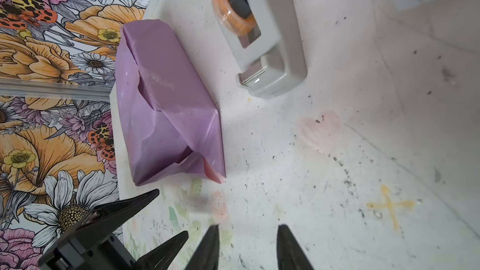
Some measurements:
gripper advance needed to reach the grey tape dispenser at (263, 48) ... 11 cm
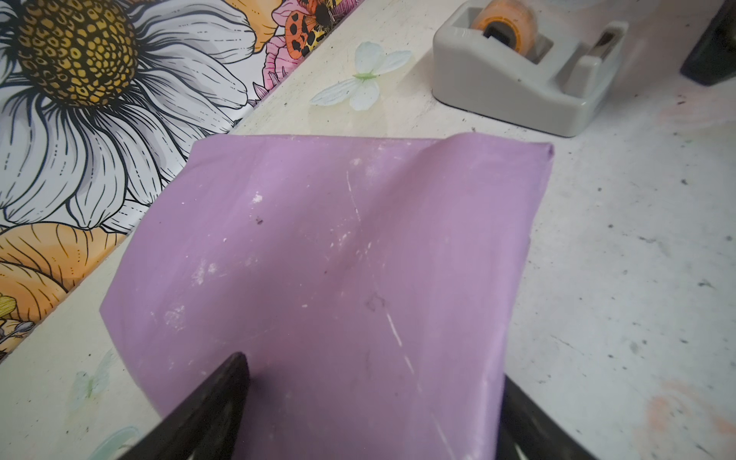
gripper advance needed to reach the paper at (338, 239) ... 3 cm
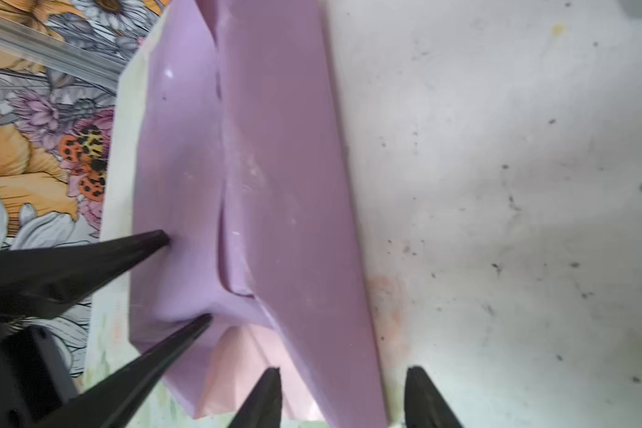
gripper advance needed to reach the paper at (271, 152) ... 8 cm
